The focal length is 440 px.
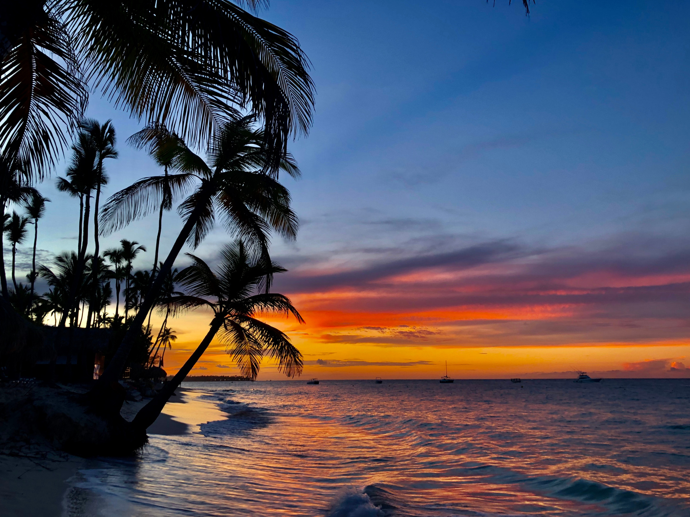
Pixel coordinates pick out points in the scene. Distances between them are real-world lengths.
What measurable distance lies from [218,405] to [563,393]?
57400 millimetres

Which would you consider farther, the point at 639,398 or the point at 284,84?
the point at 639,398

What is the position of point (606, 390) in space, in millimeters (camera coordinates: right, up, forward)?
(47075, -23838, 79183)

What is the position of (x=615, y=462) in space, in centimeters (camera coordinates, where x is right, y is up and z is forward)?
(823, -624, 1341)

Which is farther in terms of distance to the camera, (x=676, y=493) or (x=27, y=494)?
(x=676, y=493)

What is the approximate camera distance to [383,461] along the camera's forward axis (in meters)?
13.1

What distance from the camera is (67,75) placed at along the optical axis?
450 centimetres

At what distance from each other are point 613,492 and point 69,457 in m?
11.1

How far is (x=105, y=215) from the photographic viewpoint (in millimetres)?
11602

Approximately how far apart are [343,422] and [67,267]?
80.3 ft

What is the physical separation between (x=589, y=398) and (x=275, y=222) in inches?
2209

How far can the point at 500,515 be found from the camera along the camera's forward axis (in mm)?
7671

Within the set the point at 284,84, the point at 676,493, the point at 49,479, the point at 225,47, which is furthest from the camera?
the point at 676,493

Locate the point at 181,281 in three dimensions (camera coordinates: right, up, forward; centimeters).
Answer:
(-489, -69, 1316)

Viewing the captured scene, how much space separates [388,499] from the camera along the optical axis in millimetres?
8258

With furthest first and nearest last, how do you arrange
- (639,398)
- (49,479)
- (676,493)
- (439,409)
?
(639,398), (439,409), (676,493), (49,479)

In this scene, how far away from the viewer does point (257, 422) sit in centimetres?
2528

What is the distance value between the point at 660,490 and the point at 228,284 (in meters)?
12.1

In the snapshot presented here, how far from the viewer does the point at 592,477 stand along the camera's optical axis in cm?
1116

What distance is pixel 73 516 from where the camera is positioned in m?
4.86

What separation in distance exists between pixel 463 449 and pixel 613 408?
28.8m

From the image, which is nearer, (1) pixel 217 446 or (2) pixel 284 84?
(2) pixel 284 84

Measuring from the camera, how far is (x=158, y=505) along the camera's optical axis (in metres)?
5.93
